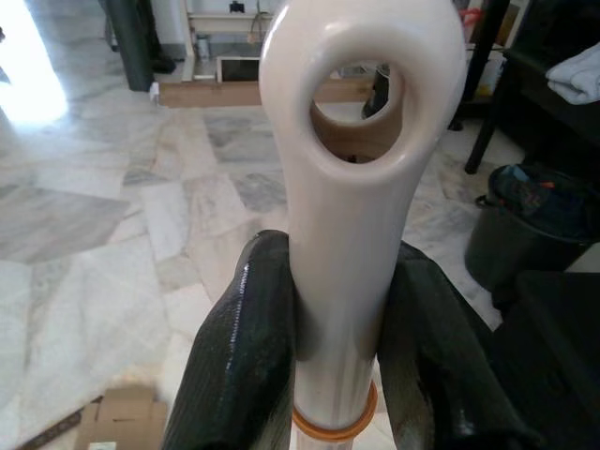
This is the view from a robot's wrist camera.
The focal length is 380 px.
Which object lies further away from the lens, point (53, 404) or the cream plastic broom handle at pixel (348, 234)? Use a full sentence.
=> In this photo, of point (53, 404) and the cream plastic broom handle at pixel (348, 234), the more distant one is point (53, 404).
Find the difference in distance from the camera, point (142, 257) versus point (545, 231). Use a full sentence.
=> The depth of point (142, 257) exceeds that of point (545, 231) by 20.1 centimetres.
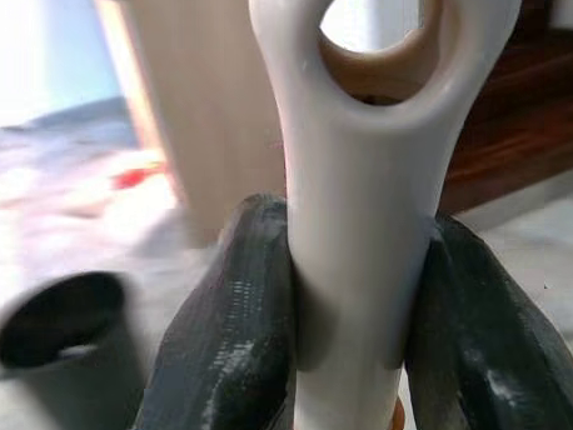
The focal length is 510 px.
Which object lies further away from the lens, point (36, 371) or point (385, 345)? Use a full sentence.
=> In this photo, of point (36, 371) and point (385, 345), the more distant one is point (36, 371).
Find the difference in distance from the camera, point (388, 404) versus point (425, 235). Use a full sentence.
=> The depth of point (388, 404) exceeds that of point (425, 235) by 2.4 centimetres.
